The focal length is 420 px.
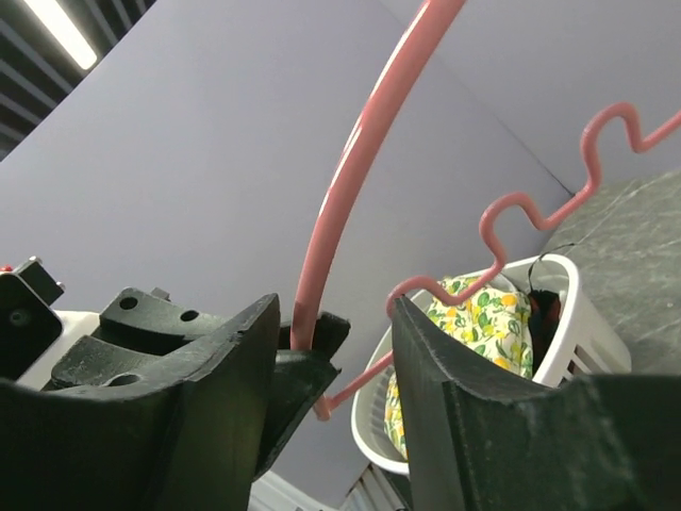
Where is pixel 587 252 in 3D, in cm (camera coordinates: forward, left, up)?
(75.8, -43.7, 0.1)

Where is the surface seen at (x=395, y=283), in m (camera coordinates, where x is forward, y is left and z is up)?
(0.845, -0.094, -0.061)

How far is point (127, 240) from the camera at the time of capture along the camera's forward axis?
726mm

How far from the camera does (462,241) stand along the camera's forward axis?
0.883 m

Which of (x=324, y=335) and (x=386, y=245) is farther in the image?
(x=386, y=245)

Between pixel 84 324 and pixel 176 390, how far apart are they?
176mm

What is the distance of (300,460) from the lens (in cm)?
80.4

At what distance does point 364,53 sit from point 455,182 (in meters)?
0.320

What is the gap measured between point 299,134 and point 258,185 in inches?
5.00

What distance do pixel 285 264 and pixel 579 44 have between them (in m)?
0.613

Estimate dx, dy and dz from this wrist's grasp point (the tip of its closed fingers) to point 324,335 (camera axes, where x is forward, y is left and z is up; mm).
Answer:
(2, 4, -11)

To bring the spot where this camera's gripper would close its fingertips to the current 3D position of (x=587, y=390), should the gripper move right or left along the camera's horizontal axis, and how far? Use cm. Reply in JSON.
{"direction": "right", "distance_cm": 2.5}

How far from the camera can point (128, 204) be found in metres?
0.726

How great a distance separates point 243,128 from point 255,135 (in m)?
0.026

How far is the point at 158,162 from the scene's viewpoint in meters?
0.738

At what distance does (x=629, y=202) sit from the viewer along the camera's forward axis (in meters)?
0.759

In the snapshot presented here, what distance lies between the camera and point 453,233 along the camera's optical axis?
878 millimetres

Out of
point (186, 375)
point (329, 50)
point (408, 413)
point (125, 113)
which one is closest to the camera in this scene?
point (186, 375)

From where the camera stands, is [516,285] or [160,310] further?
[516,285]

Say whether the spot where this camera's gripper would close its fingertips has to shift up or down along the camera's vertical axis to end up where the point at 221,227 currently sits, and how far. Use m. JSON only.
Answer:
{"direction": "up", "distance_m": 0.066}

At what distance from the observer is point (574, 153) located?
2.793ft

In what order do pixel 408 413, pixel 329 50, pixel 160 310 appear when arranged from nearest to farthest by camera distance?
pixel 408 413
pixel 160 310
pixel 329 50

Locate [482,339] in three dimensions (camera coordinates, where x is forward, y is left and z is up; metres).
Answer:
(0.516, -0.165, -0.106)

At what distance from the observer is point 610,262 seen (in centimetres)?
69.5

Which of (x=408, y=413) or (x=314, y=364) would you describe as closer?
(x=408, y=413)

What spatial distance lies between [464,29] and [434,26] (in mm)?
775

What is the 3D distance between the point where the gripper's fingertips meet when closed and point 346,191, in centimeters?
4.6
